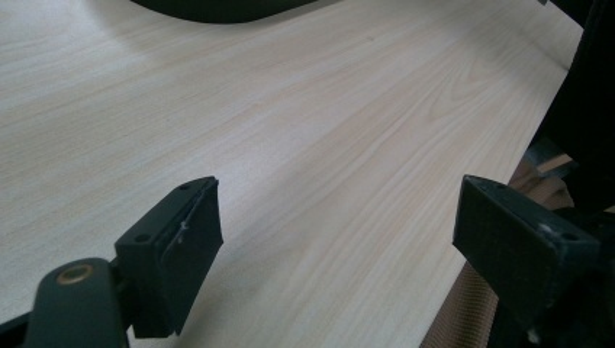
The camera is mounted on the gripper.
pixel (459,264) distance from viewpoint ... 17.6 cm
depth to pixel (567,38) ... 41.1 cm
Euclidean distance pixel (517,160) to pixel (459,264) ... 11.7 cm
pixel (589,253) depth estimate ... 6.0 cm
farthest of pixel (457,103) and pixel (128,196) ... Pixel (457,103)
viewer distance to pixel (517,160) ... 24.0 cm
pixel (286,126) depth estimate ... 18.0 cm
